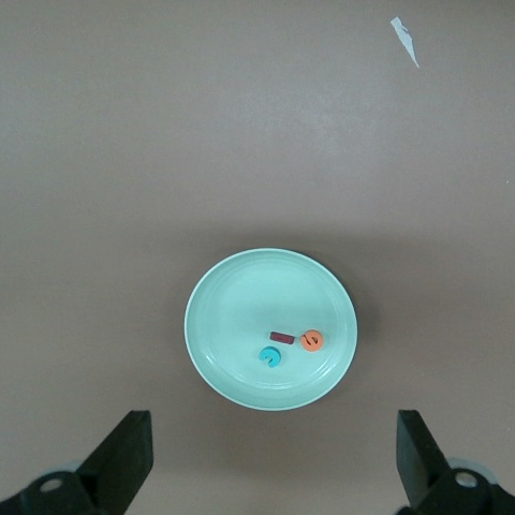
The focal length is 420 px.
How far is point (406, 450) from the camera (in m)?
0.135
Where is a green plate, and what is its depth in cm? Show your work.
Position in the image: (259, 292)
Edge pixels: (185, 329), (356, 329)
Size in the image = 356 - 185 = 171 px
Physical size ≈ 19.7 cm
Depth = focal length × physical size / size in the image = 420 × 19.7 / 171 = 48.4 cm
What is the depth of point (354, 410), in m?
0.521
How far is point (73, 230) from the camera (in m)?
0.485
